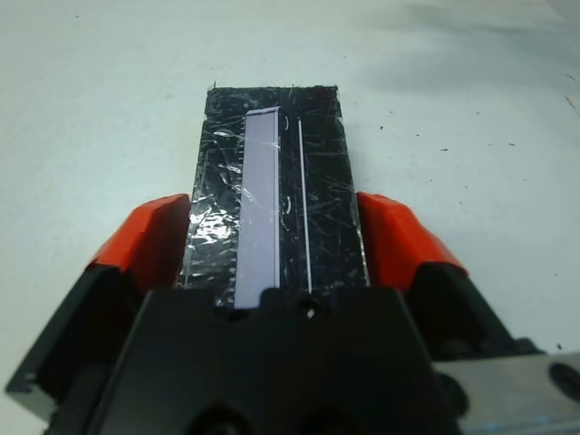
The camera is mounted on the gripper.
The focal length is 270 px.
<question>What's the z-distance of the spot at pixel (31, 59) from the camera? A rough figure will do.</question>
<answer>17 centimeters</answer>
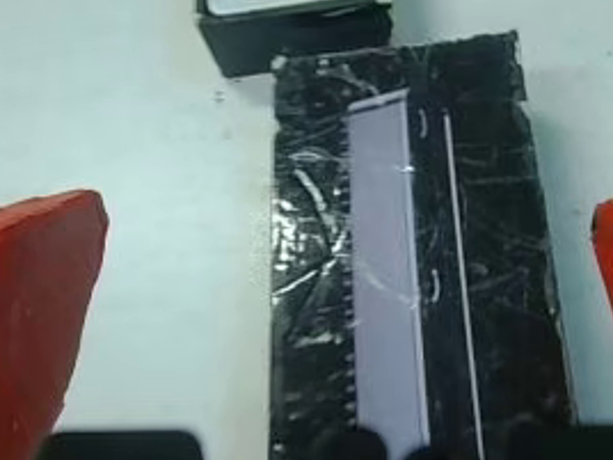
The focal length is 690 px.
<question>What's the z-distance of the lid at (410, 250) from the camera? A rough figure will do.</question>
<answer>14 centimeters</answer>
